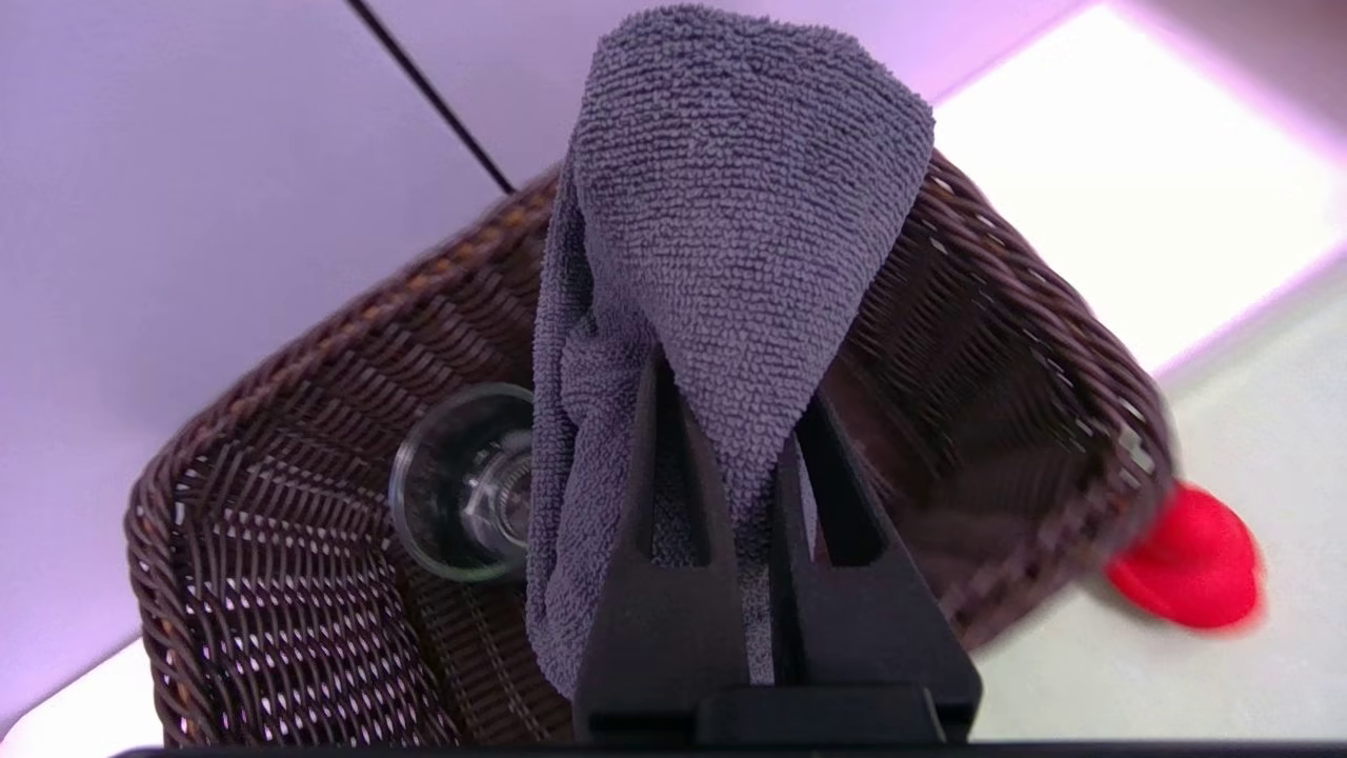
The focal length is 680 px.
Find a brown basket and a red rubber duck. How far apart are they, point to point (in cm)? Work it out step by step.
Brown basket: at (316, 645), depth ≈ 25.6 cm
Red rubber duck: at (1190, 570), depth ≈ 22.1 cm
Gap across the image ≈ 30.9 cm
Depth gap = 25.6 - 22.1 = 3.5 cm
Total distance = √(gap across the image² + depth gap²) = √(30.9² + 3.5²) = 31.1 cm
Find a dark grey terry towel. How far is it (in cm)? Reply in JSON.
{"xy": [750, 154], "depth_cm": 9.6}
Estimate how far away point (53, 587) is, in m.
0.29
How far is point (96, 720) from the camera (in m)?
0.34
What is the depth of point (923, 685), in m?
0.07
